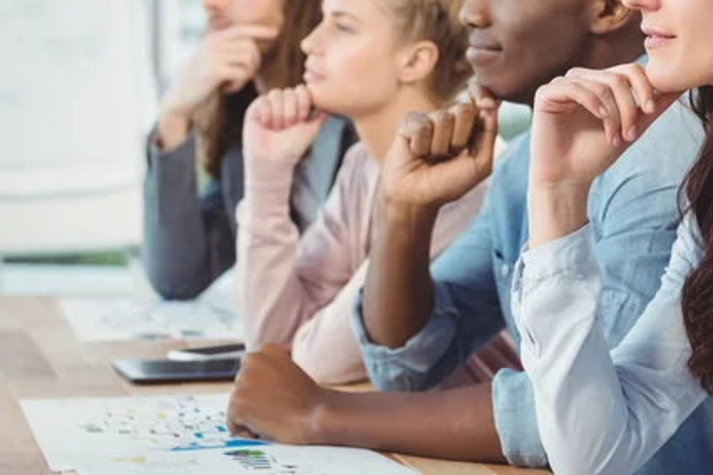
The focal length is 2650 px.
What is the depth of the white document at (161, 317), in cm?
380.9
